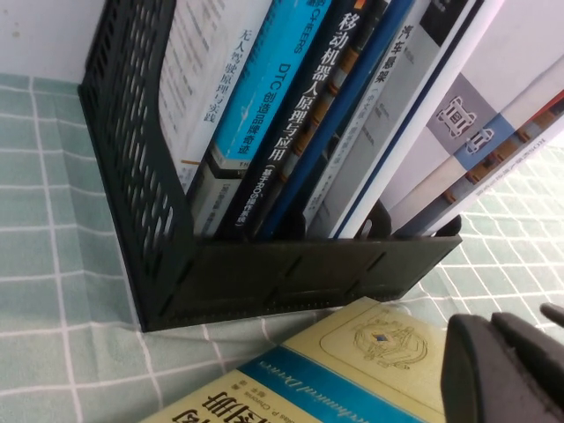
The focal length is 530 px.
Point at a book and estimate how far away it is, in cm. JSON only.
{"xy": [293, 22], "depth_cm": 25.2}
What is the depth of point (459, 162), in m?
0.401
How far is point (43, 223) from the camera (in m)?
0.377
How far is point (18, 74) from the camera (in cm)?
45.9
